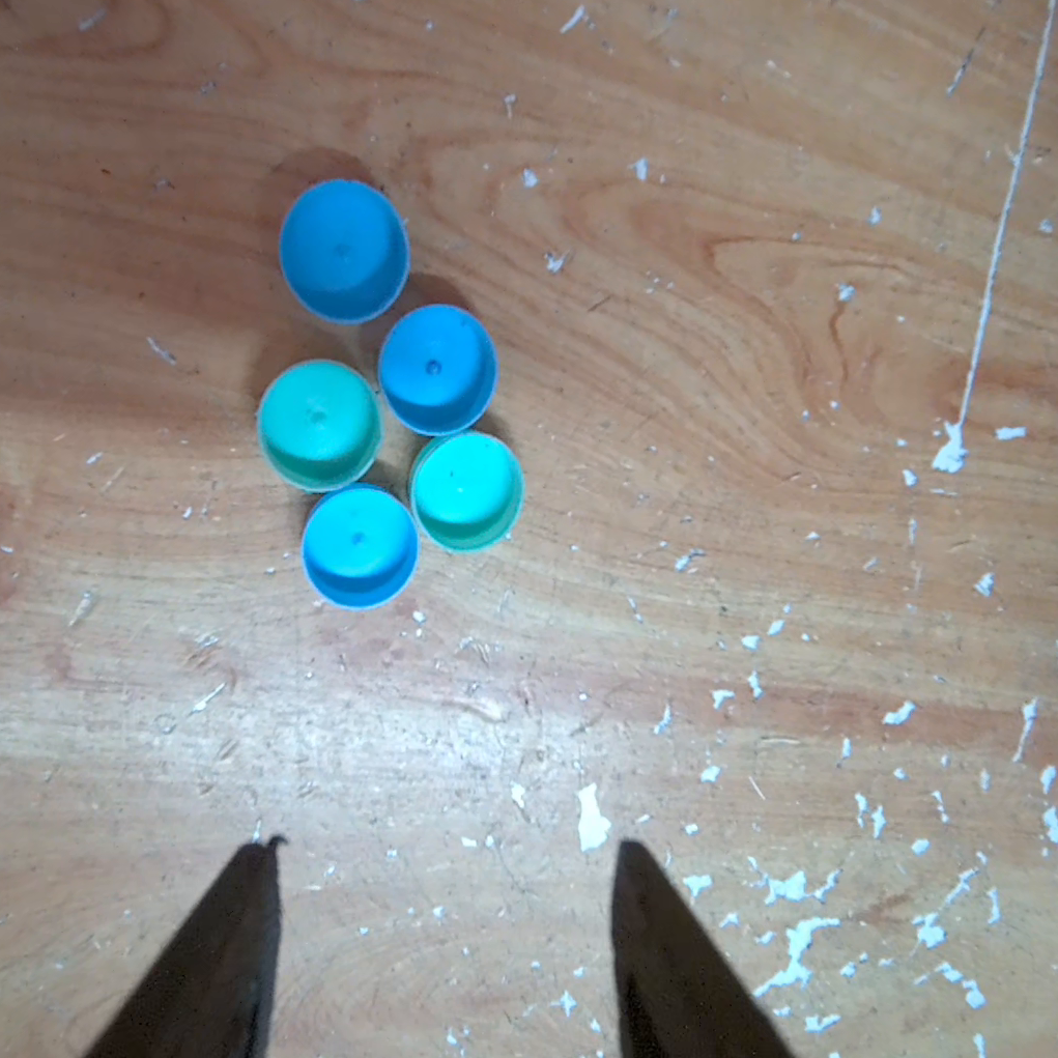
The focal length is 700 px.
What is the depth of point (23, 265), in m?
0.137
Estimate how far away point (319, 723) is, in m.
0.172
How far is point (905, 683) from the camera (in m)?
0.212
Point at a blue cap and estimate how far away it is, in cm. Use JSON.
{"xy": [346, 250], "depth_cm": 14.5}
